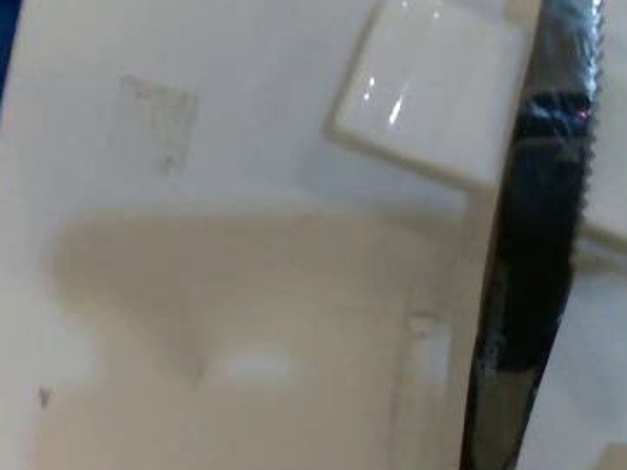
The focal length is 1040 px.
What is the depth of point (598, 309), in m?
0.228
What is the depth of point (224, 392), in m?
0.247
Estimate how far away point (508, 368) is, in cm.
21.2
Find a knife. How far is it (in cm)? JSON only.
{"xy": [527, 280], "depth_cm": 20.6}
